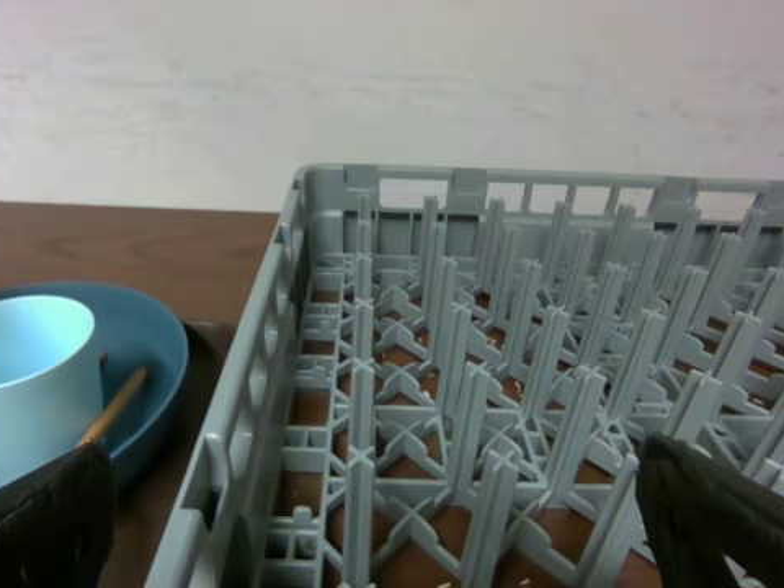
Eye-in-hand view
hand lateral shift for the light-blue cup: Left by 19.4 cm
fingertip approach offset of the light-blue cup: 16.6 cm
